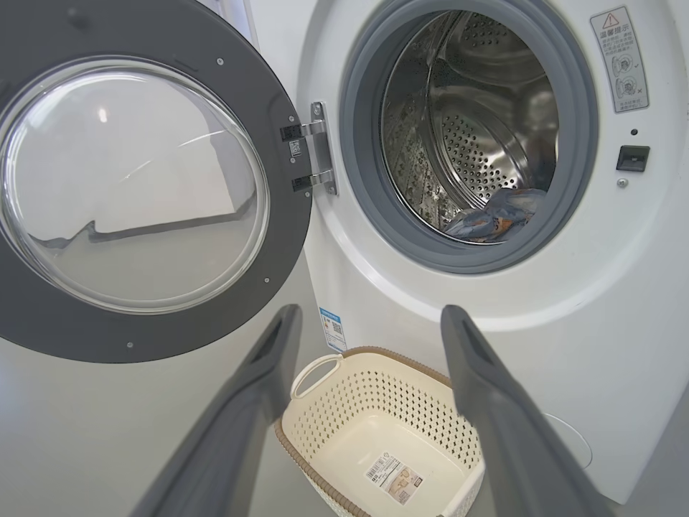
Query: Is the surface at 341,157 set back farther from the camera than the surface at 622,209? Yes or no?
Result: yes
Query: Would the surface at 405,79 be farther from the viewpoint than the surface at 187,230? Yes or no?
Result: yes
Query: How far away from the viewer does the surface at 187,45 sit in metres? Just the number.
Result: 0.385
